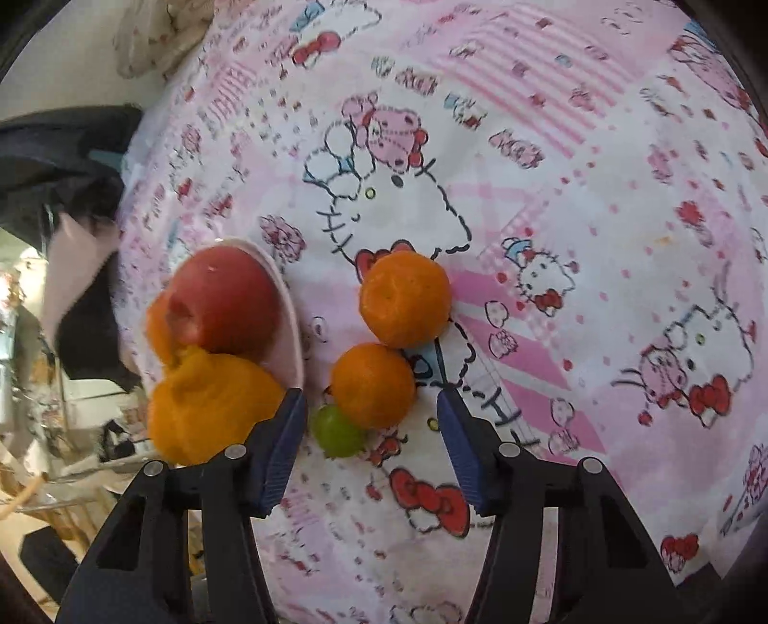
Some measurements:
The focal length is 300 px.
To swap the apple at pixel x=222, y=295 and the orange at pixel x=406, y=289, which way should someone at the camera slide the apple, left or right?
Answer: right
If the image were rotated 90 degrees counterclockwise, would the orange at pixel x=406, y=289 be below or above the apple?
Answer: above
